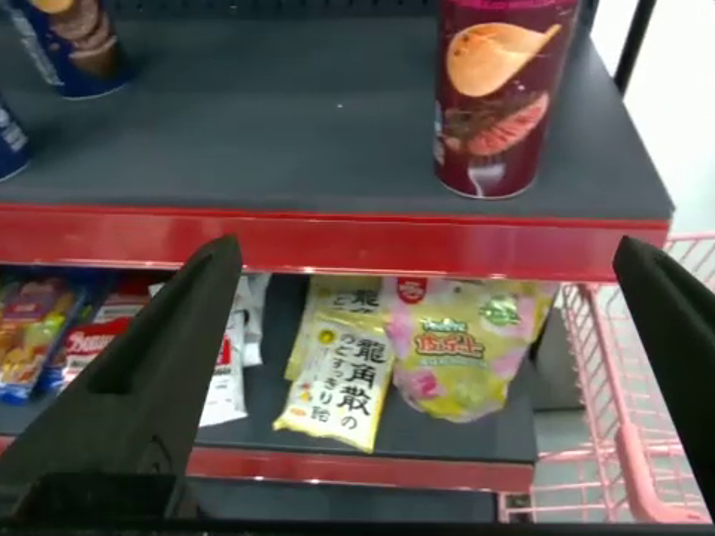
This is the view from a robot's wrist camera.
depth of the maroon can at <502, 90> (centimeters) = 23.5
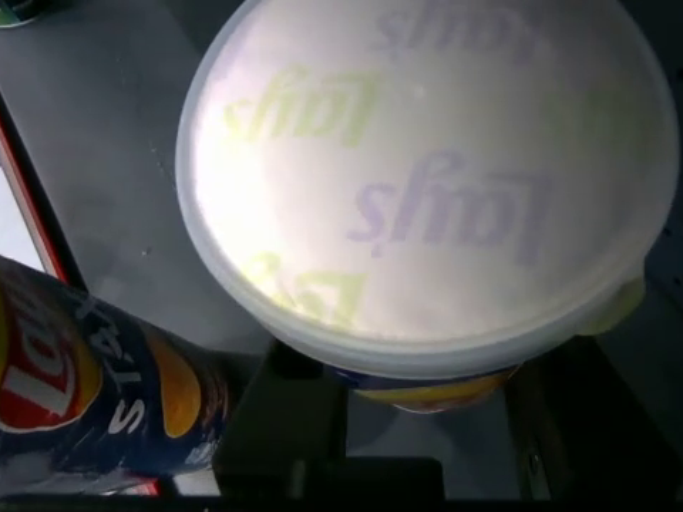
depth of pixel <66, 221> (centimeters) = 31.3
